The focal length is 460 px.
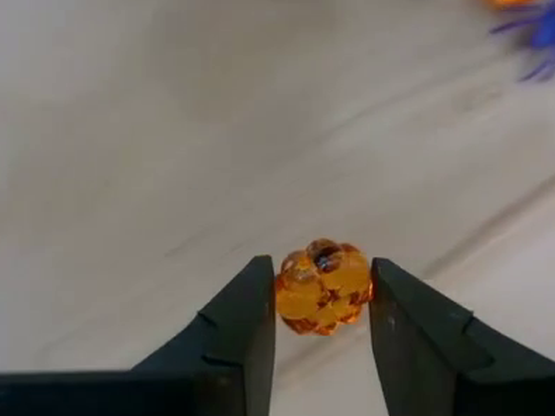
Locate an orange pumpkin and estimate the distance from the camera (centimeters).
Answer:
(322, 287), 9.7 centimeters

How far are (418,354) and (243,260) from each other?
7.9 cm

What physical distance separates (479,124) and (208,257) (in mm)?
97

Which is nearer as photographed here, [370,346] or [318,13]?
[318,13]

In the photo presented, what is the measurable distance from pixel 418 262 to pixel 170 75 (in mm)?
99

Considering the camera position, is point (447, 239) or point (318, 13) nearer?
point (318, 13)

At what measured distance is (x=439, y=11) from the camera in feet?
0.449

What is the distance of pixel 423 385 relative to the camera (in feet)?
0.235

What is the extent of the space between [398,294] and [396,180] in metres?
0.068

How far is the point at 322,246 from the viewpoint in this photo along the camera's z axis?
102 millimetres

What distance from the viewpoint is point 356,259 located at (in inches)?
3.99

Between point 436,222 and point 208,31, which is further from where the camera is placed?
point 436,222

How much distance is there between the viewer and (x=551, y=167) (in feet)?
0.502

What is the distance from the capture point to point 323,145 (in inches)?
5.52

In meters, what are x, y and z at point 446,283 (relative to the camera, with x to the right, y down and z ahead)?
(0.058, 0.026, 0.156)

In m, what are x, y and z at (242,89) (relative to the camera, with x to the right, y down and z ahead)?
(-0.010, -0.035, 0.133)

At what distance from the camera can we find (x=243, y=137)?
0.136 meters

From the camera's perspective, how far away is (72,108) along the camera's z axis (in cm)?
12.8
